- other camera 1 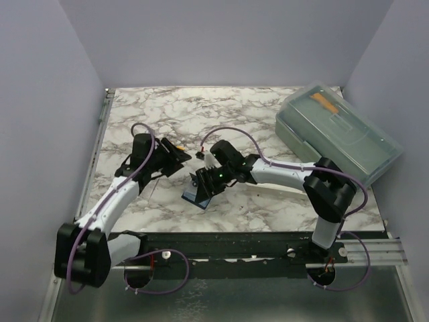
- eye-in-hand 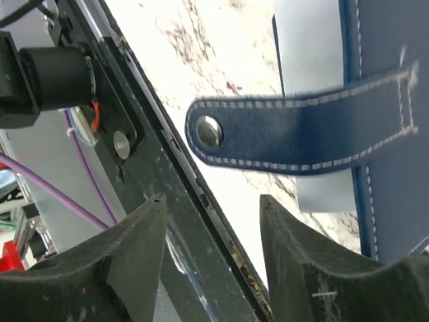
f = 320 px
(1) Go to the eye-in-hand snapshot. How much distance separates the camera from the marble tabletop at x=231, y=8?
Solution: approximately 0.204 meters
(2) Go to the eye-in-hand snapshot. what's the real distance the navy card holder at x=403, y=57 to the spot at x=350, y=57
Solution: approximately 0.028 meters
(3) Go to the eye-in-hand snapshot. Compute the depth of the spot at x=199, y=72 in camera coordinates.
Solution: approximately 0.240 meters
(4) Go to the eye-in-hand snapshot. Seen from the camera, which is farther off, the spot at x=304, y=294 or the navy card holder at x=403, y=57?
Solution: the navy card holder at x=403, y=57
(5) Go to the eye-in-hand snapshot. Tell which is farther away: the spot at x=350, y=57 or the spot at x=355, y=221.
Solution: the spot at x=355, y=221
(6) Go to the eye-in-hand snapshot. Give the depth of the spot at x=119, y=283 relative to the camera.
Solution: approximately 0.083 meters
